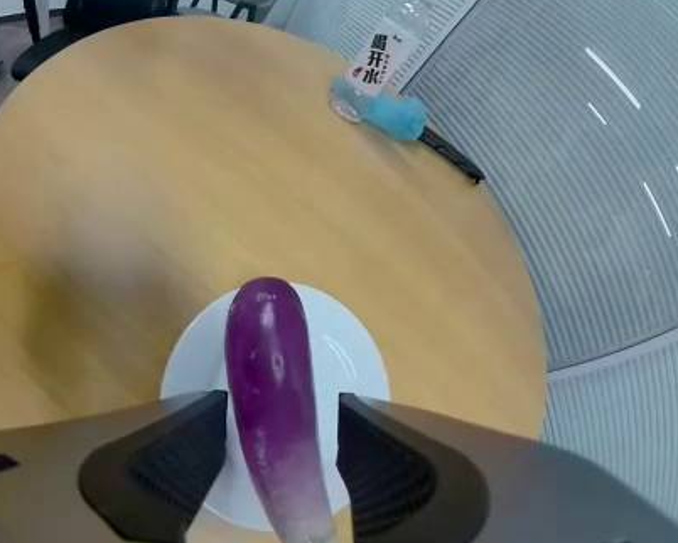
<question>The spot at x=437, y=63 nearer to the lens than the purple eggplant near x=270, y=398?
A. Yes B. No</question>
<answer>B</answer>
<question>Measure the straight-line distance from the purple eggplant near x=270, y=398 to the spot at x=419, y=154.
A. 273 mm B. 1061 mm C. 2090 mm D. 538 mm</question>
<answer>D</answer>
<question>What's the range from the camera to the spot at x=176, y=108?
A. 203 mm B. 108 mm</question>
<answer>A</answer>
